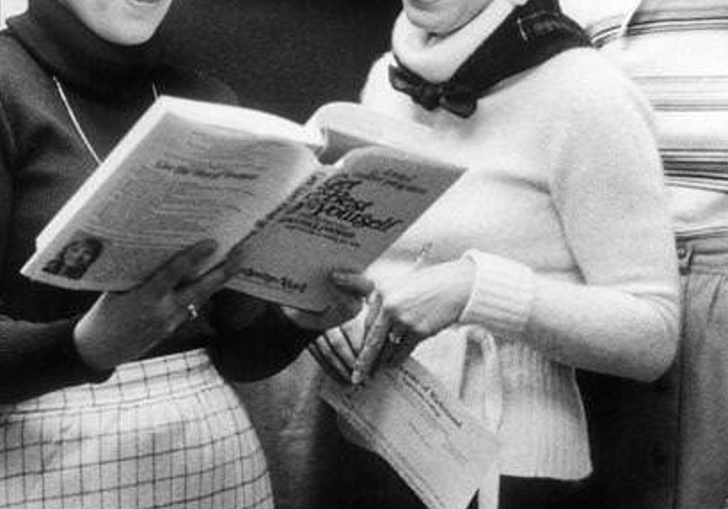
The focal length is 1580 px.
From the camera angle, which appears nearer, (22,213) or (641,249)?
(22,213)

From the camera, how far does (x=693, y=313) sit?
205 cm

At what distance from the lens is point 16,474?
64.4 inches

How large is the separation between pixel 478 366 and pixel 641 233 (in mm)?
262

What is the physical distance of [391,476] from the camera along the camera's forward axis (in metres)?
2.06

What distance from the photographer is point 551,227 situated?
194cm

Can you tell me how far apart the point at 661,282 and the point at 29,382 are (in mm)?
781

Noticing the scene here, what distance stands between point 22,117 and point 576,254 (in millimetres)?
696

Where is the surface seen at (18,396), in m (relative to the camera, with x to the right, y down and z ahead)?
(-0.34, 0.14, 1.53)

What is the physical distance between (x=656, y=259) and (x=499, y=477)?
329 millimetres

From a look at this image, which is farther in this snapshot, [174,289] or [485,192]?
[485,192]

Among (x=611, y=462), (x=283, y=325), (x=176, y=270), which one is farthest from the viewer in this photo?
(x=611, y=462)

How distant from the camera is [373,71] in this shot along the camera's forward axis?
2175mm

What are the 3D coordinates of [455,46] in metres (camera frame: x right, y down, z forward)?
(0.11, -0.25, 1.94)

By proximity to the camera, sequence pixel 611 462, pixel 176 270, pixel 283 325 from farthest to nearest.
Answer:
pixel 611 462 > pixel 283 325 > pixel 176 270

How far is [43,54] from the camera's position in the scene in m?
1.65

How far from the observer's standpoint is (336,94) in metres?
2.33

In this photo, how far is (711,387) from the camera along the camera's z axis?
2.04 metres

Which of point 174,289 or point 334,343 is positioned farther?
point 334,343

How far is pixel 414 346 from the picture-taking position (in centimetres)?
186

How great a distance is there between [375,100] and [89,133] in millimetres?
567

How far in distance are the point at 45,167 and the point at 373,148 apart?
0.37 m

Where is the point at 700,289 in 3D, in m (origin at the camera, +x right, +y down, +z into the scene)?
(0.43, 0.04, 2.06)
